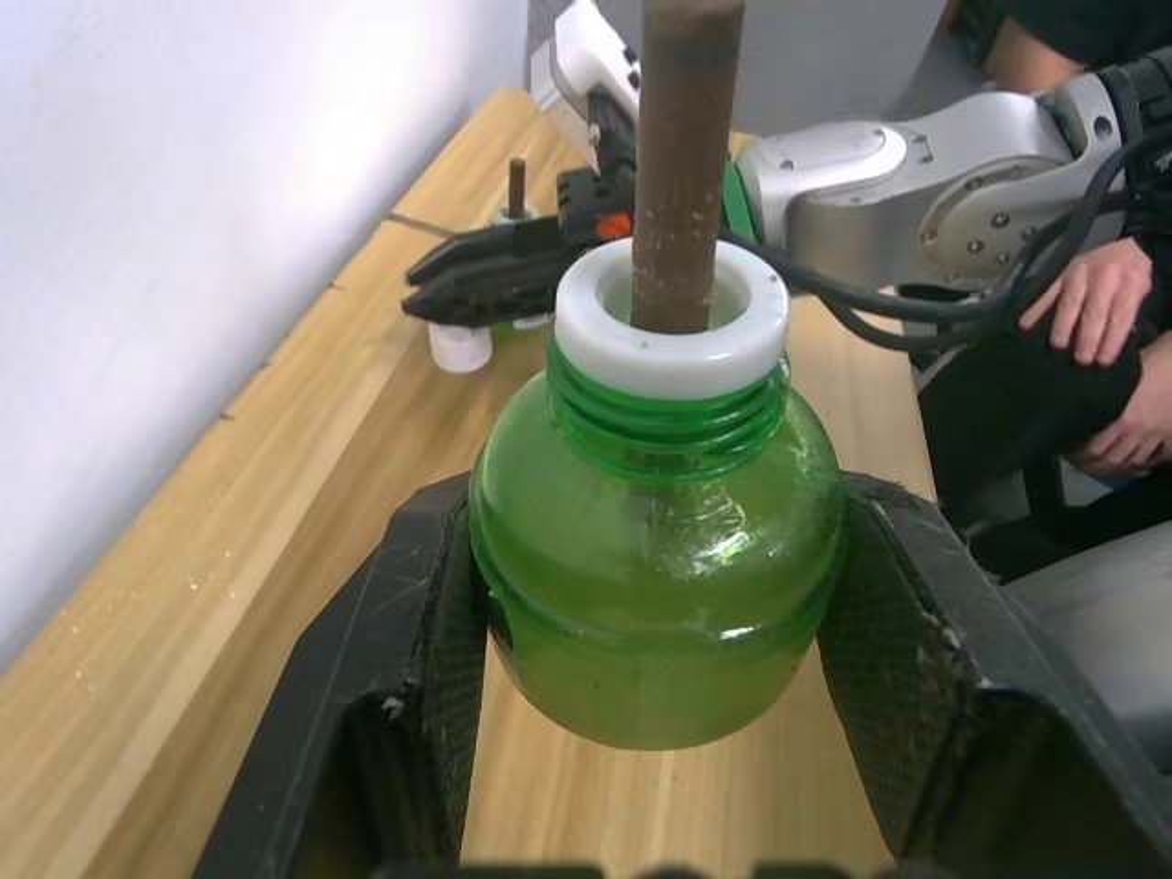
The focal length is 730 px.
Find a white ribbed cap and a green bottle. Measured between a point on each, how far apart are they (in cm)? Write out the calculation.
White ribbed cap: pixel (625, 358), depth ≈ 5.9 cm
Green bottle: pixel (656, 499), depth ≈ 6.7 cm
Offset across the image ≈ 1.3 cm
Depth offset = 6.7 - 5.9 = 0.8 cm
Straight-line distance = √(offset across the image² + depth offset²) = √(1.3² + 0.8²) = 1.5 cm
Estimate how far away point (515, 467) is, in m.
0.073
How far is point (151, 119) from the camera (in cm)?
24.6
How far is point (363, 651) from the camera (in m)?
0.062
